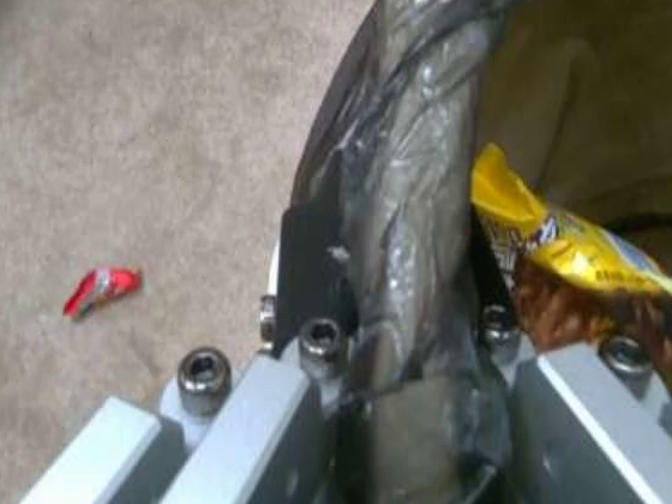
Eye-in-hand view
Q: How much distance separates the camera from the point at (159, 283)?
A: 23 in
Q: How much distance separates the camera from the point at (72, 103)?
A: 28 in
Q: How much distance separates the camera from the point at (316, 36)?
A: 31 in
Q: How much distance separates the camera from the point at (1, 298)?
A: 23 in
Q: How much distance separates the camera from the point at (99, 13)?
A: 32 in
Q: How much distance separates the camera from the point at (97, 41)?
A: 30 in
